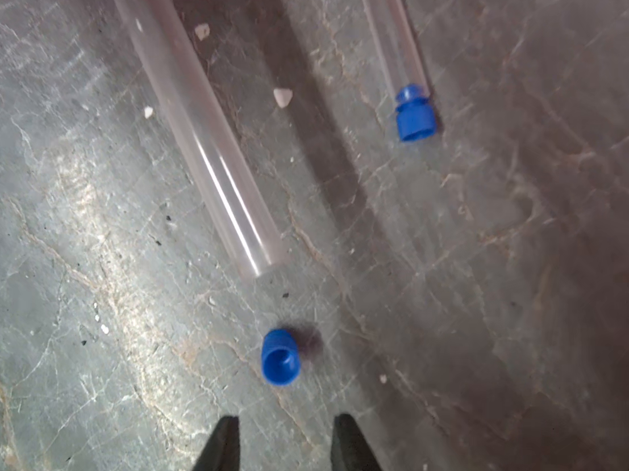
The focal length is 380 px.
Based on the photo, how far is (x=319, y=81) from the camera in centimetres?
17.6

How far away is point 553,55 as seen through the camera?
0.593 feet

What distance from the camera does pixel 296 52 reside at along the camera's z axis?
0.176m

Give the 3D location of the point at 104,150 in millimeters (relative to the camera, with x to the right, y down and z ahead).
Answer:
(-99, -37, 171)

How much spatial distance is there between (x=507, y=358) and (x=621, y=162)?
0.312ft

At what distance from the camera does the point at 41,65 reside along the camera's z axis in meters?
0.171

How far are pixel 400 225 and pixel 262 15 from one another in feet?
0.364

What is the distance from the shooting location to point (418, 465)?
17.2 centimetres

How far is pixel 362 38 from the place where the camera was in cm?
17.8

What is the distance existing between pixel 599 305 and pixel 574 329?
0.57 inches

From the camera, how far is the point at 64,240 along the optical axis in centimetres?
16.9

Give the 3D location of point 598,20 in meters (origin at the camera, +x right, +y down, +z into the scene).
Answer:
(0.126, -0.090, 0.182)

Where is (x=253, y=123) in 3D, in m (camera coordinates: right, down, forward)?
(-0.029, -0.048, 0.174)

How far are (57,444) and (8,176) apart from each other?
0.388 feet

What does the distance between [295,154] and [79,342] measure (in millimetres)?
128

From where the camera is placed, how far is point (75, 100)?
0.562 ft

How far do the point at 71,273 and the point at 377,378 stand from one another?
0.479 ft

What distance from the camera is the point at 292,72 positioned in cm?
17.6
